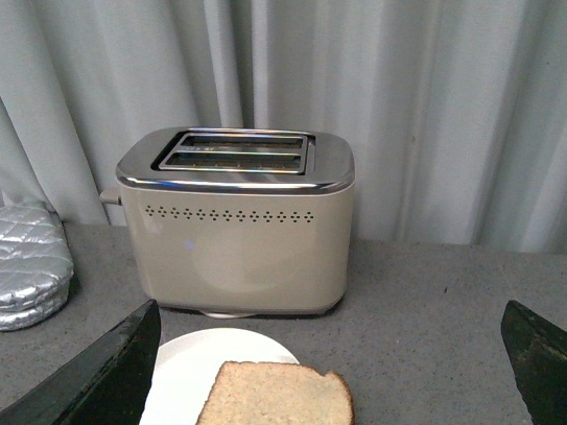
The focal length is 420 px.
In this image, the depth of the toaster located at [238, 213] is roughly 41.0 cm.
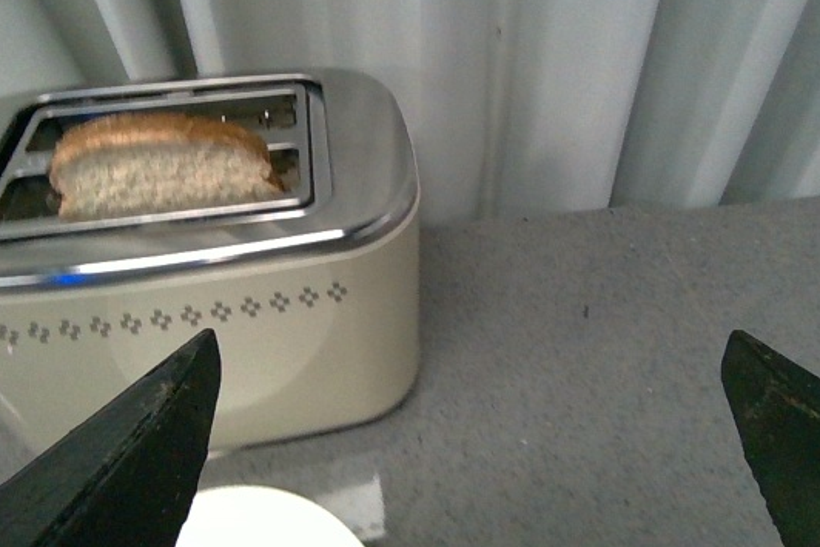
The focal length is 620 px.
In this image, the depth of the toaster located at [53, 310] is roughly 26.5 cm.
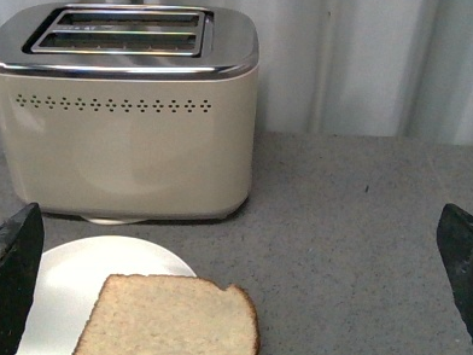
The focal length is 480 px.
In this image, the depth of the toaster located at [124, 103] is roughly 40.8 cm.
